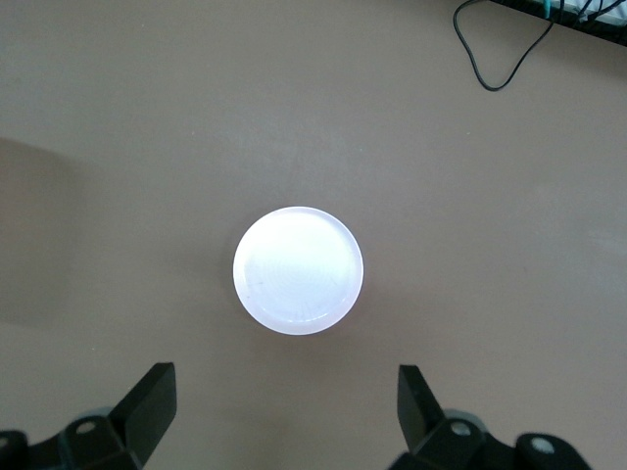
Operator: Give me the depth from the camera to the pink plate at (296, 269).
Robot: I'd estimate 55.3 cm.
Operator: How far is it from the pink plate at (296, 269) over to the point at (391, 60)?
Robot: About 32.9 cm.
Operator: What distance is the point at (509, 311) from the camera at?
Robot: Depth: 57.2 cm.
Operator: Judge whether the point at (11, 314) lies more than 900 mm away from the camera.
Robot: no
